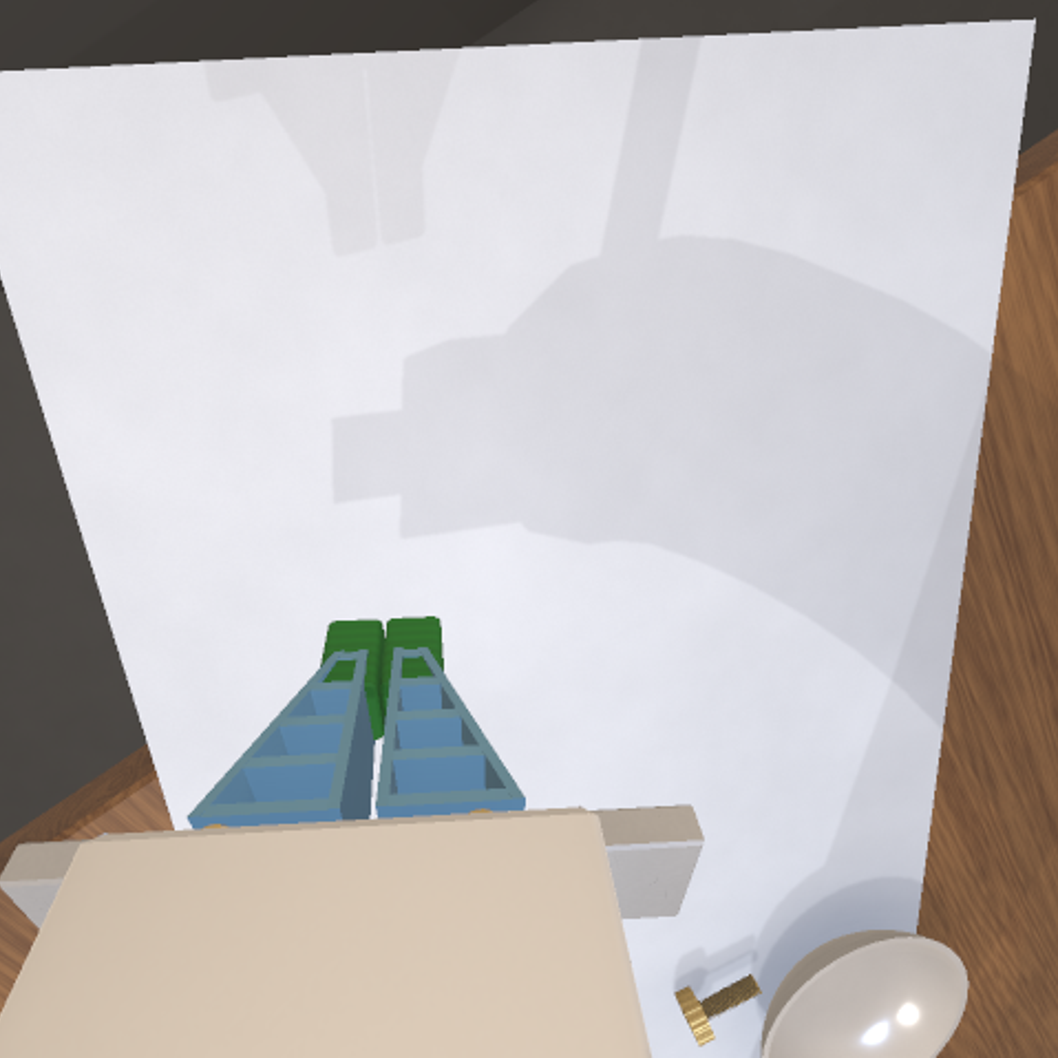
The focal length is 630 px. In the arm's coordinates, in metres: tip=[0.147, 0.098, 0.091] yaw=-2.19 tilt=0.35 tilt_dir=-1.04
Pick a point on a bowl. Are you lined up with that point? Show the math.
Bowl: pixel (869, 999)
Spot straight below the gripper: (375, 549)
Gap right in the image ≈ 0.210 m
Gap up in the image ≈ -0.242 m
Image right, in the arm's axes = (cos(yaw), sin(yaw)) = (cos(-2.19), sin(-2.19)) = (-0.580, -0.814)
Image up, in the arm's axes = (-sin(yaw), cos(yaw)) = (0.814, -0.580)
Move = gap right × image right + gap up × image up = 0.210 × (-0.580, -0.814) + (-0.242) × (0.814, -0.580) = (-0.319, -0.031) m
Target = tip + move = (0.147, 0.098) + (-0.319, -0.031) = (-0.172, 0.067) m
Distance to move = √((-0.319)² + (-0.031)²) = 0.321 m
Lined up (within 0.02 m)? 0.321 ≥ 0.02, so no
